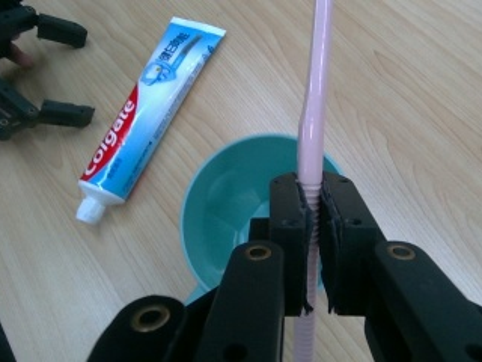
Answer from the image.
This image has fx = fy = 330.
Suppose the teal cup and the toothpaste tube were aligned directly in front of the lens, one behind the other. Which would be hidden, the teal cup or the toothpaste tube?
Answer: the toothpaste tube
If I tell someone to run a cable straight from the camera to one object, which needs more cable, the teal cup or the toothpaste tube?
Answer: the toothpaste tube
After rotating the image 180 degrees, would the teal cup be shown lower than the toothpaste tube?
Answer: no
